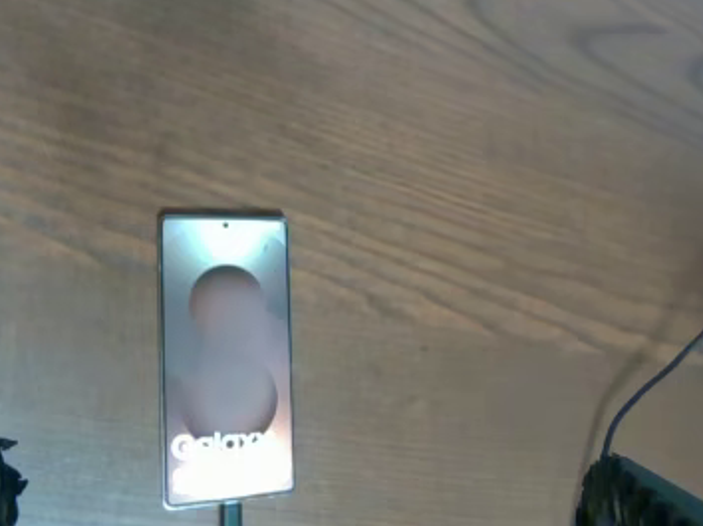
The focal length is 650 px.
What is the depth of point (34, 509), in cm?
33.4
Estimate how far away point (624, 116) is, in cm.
52.3
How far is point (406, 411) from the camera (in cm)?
42.2
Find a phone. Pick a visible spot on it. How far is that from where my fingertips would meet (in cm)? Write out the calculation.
Where the fingertips would meet: at (290, 493), depth: about 9.5 cm
Phone: at (223, 247), depth: about 37.6 cm
Forward = object depth - fingertip depth = 37.6 - 9.5 = 28.1 cm
Right of the fingertips: about -4.2 cm
Down from the fingertips: about -4.4 cm
Total distance = sqrt(forward^2 + right^2 + down^2) = sqrt(28.1^2 + (-4.2)^2 + (-4.4)^2) = 28.8 cm
